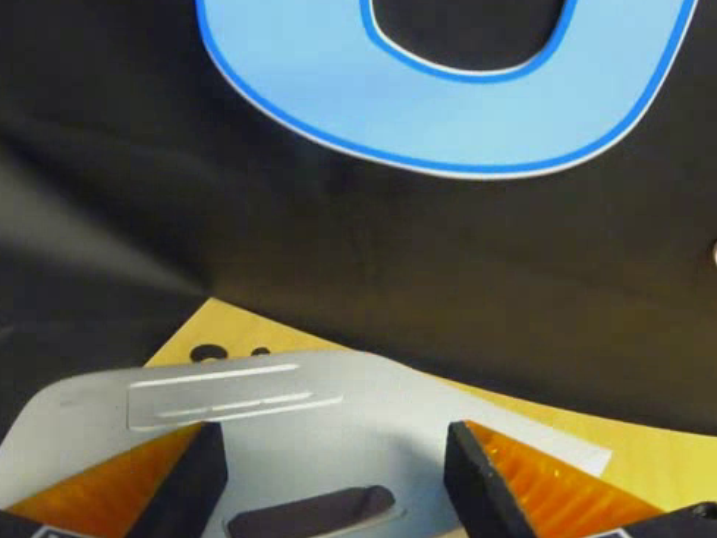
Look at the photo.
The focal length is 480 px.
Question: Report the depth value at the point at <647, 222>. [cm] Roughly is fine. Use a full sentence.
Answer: The depth of the point at <647, 222> is 28 cm.

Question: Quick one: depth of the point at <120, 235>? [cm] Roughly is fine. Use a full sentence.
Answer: The distance from the camera to the point at <120, 235> is 47 cm.

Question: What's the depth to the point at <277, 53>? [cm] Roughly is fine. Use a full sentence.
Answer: The distance from the camera to the point at <277, 53> is 26 cm.

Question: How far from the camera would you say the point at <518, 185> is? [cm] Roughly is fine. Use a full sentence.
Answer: The point at <518, 185> appears at a camera distance of 29 cm.

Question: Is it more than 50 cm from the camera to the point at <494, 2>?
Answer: no

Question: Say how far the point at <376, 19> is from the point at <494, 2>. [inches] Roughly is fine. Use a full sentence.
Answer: The distance separating the point at <376, 19> and the point at <494, 2> is roughly 3 in.

